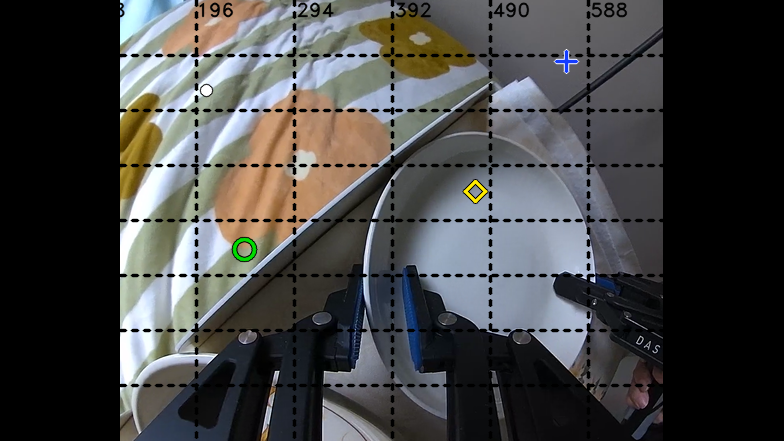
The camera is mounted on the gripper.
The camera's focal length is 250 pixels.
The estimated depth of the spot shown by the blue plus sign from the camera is 0.400 m.
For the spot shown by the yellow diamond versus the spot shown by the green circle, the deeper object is the spot shown by the green circle.
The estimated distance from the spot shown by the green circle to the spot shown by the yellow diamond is 0.265 m.
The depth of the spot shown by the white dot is 0.303 m.
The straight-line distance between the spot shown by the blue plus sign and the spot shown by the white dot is 0.805 m.
